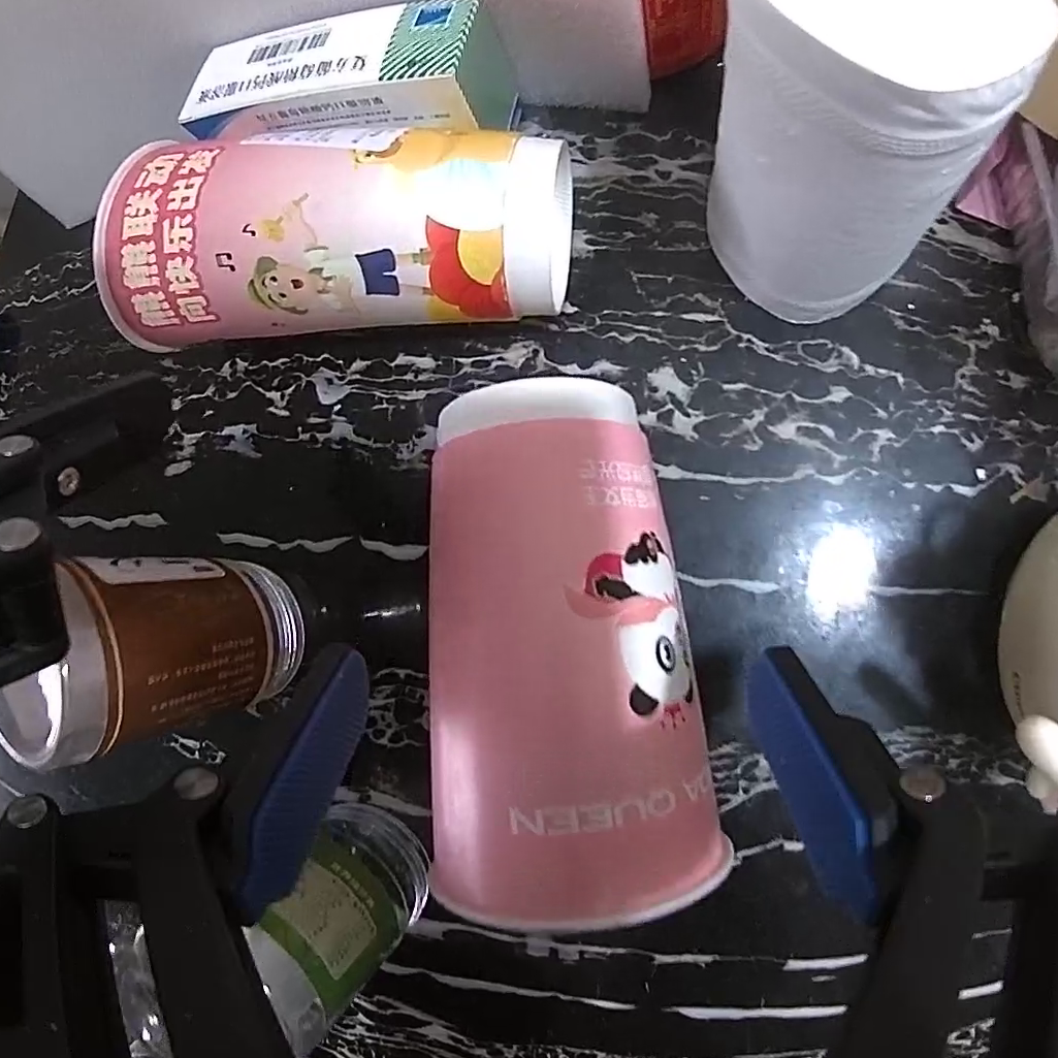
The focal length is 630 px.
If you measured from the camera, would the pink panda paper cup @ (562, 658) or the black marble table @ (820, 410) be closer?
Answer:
The pink panda paper cup
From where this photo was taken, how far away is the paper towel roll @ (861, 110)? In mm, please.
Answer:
98mm
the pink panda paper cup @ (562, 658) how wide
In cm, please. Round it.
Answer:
7cm
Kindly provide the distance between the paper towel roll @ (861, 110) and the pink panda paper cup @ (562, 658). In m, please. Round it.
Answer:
0.14m
